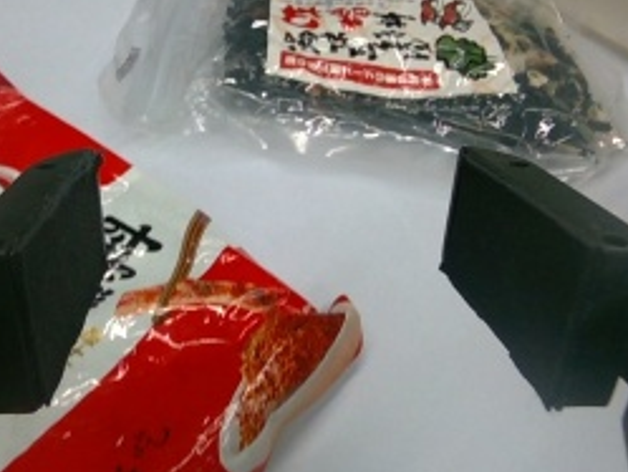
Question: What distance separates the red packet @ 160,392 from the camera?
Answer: 6 inches

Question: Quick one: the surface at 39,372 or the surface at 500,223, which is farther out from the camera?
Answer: The surface at 500,223

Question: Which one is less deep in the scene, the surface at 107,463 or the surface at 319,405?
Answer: The surface at 107,463

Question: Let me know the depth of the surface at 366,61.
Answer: 11 inches

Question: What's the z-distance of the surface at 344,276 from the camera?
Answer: 8 inches

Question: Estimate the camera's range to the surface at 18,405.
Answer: 3 inches

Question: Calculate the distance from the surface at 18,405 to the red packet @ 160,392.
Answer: 3 inches

